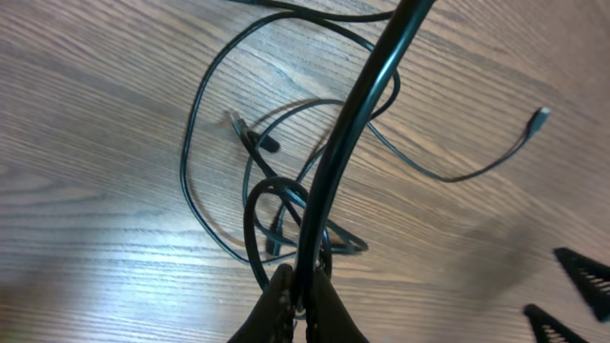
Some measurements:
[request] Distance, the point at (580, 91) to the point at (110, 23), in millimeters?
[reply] about 508 millimeters
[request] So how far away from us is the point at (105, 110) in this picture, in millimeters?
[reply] about 245 millimeters
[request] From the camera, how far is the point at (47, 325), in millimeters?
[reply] about 283 millimeters
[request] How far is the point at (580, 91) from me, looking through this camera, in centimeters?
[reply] about 37.8 centimeters
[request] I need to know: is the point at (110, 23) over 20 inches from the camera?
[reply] no
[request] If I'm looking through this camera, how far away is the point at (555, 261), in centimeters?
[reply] about 46.4 centimeters
